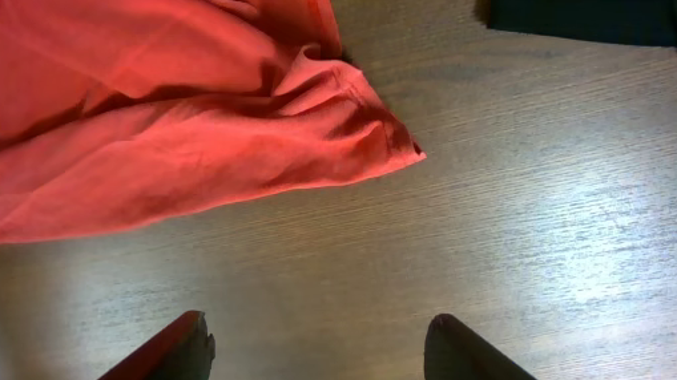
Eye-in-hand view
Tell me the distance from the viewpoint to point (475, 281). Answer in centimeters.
34.3 centimeters
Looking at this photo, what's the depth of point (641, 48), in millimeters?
269 millimeters
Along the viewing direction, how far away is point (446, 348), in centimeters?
8.5 centimeters
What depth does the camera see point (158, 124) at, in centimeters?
28.4 centimeters
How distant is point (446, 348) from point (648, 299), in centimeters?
33.8 centimeters
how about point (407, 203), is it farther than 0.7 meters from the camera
no
